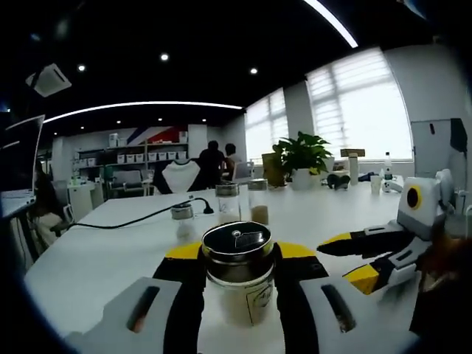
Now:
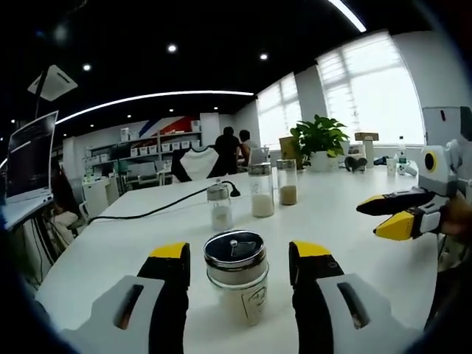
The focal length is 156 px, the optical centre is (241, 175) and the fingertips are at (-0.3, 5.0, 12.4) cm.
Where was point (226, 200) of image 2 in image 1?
[189, 220]
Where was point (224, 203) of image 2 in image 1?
[188, 222]
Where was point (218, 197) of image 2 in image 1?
[183, 216]
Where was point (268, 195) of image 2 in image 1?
[236, 216]
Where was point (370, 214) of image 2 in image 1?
[334, 254]
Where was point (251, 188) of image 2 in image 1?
[220, 207]
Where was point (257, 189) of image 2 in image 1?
[225, 209]
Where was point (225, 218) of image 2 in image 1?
[188, 237]
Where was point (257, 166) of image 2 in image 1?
[223, 187]
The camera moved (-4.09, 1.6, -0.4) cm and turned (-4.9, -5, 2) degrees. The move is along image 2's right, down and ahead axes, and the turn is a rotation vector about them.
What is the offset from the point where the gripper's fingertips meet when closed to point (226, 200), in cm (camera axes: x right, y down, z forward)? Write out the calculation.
Match in image 1: (189, 220)
Lens distortion: too large to triangulate
Estimated depth ~ 30.2 cm
Right of the camera ~ -2.9 cm
Down from the camera ~ 5.0 cm
Offset = (right, down, depth) - fingertips = (-2.9, 5.0, 30.2) - (-0.3, 5.0, 12.4) = (-2.6, 0.0, 17.8) cm
Would the fingertips close on that exact spot? no
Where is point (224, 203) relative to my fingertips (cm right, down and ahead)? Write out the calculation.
Match in image 1: (188, 222)
Lens distortion: too large to triangulate
Estimated depth ~ 29.9 cm
Right of the camera = (x - centre x) * depth / focal length = (224 - 241) * 29.9 / 156 = -3.3 cm
Down from the camera = (y - centre y) * depth / focal length = (203 - 175) * 29.9 / 156 = 5.4 cm
Offset = (right, down, depth) - fingertips = (-3.3, 5.4, 29.9) - (-0.3, 5.0, 12.4) = (-3.0, 0.4, 17.5) cm
Would the fingertips close on that exact spot? no
